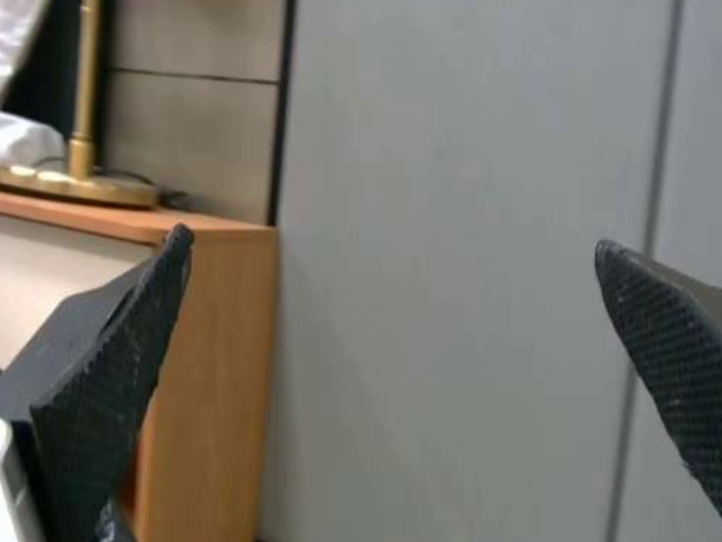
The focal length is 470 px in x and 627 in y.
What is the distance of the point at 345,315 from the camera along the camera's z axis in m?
0.77

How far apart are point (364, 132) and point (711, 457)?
0.69m

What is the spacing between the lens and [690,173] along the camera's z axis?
0.63 meters

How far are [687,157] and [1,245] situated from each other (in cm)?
88.2

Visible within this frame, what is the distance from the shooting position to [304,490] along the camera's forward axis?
0.82m

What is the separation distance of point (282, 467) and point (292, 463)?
0.02 meters

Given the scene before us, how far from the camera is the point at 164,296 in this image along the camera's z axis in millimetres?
107

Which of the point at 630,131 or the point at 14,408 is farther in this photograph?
the point at 630,131

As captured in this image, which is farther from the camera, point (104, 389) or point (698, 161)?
point (698, 161)

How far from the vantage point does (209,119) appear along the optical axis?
2.711 ft

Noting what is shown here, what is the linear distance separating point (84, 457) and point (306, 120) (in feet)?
2.41

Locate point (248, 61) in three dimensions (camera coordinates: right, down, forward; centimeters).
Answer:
(-19.1, -26.7, 79.9)

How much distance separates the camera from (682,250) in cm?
63.5

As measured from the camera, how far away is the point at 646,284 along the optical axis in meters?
0.10

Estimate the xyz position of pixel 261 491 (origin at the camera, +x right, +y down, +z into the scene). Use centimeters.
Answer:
(-17.7, 29.3, 84.4)

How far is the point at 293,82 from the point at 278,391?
0.40m

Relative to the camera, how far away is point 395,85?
722 millimetres

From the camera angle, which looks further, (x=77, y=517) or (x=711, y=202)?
(x=711, y=202)

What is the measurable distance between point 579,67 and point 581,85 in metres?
0.02

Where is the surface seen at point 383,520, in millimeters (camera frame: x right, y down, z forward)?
(37, 304, 773)

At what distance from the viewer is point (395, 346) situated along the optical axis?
75.1 centimetres
